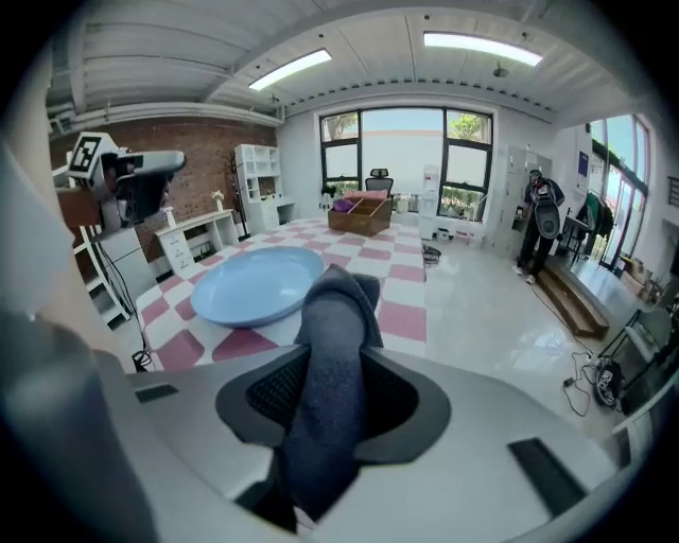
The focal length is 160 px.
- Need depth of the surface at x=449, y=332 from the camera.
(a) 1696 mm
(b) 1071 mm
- b
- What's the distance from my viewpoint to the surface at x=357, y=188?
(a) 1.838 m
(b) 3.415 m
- b
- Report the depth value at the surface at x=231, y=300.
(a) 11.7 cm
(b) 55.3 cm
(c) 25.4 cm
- c
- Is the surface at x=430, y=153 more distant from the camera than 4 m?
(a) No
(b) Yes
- a
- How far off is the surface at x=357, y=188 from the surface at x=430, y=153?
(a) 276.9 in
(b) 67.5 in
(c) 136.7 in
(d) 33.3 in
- b
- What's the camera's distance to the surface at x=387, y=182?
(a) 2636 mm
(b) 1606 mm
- a
